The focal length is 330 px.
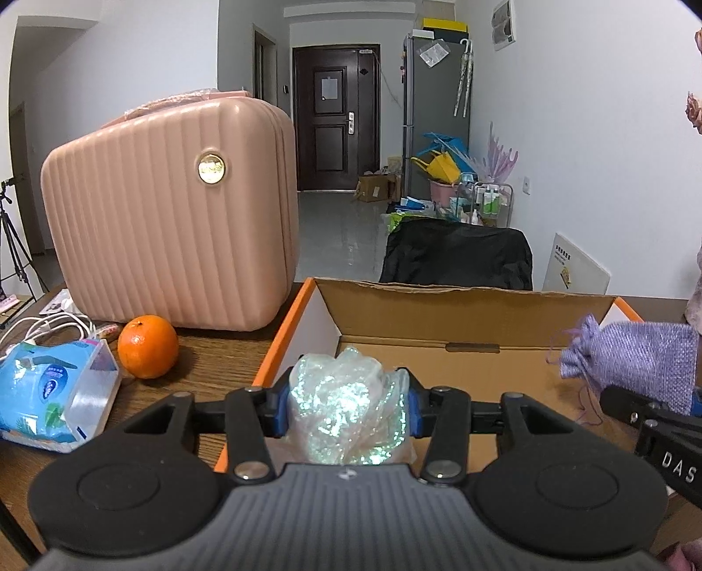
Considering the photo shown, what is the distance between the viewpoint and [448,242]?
1.060m

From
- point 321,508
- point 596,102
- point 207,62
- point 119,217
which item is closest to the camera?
point 321,508

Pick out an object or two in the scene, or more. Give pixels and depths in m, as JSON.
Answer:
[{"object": "crumpled iridescent plastic bag", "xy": [349, 413], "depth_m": 0.112}]

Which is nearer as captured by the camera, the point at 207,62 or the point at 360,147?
the point at 207,62

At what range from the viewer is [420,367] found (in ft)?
0.968

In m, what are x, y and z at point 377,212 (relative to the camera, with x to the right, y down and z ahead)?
(0.312, -0.916, 3.609)

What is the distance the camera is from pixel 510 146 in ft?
5.399

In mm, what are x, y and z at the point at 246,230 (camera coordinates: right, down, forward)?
(-88, -55, 269)

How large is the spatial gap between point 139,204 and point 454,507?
326 millimetres

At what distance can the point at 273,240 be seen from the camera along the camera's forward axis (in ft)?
0.968

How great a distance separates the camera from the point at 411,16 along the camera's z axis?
303.8 centimetres

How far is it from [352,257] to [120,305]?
2311 millimetres

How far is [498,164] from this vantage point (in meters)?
1.845

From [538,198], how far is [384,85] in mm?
3338

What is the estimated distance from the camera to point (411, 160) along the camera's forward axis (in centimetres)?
259.3

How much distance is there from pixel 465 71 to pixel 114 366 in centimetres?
296.9

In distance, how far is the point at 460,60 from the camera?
2.130 metres

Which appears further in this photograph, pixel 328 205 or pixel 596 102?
pixel 328 205
